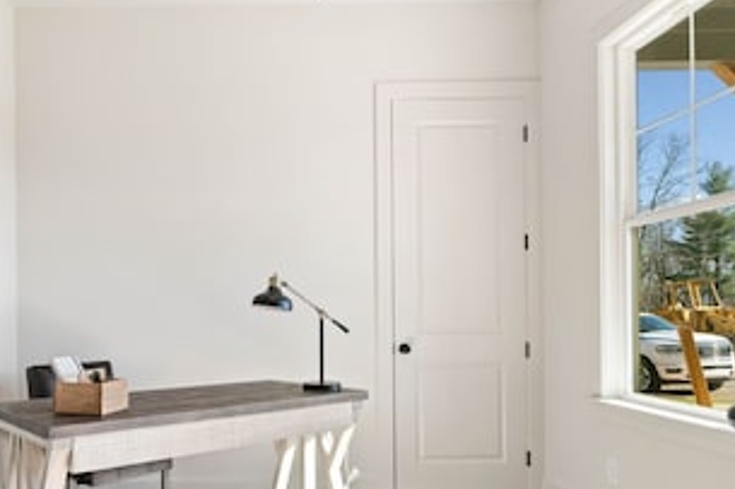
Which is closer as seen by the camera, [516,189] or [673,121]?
[673,121]

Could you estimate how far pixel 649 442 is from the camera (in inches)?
121

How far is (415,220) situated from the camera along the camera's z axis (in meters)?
4.06

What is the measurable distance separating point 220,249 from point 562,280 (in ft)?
6.04

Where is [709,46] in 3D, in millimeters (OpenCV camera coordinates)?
(1303, -754, 3079)

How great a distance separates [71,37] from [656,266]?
3224mm

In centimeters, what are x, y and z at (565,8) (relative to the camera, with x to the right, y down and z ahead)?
(97, -119, 393)

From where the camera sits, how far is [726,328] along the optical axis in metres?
2.90

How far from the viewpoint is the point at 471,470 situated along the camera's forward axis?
3970mm

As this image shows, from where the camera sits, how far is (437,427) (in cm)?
397

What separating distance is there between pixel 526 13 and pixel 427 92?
707 millimetres

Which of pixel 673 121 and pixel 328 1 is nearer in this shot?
pixel 673 121

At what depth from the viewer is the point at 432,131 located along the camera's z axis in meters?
4.11

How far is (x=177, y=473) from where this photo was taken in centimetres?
364

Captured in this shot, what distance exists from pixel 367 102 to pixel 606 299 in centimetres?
165

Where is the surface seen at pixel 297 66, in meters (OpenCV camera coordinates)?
(-0.42, -0.99, 4.02)

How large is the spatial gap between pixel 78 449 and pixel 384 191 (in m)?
2.50

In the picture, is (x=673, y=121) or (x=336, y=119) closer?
(x=673, y=121)

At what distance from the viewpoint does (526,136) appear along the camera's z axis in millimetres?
4162

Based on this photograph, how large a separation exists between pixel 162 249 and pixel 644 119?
247 cm

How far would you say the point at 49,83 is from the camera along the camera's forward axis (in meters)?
3.78
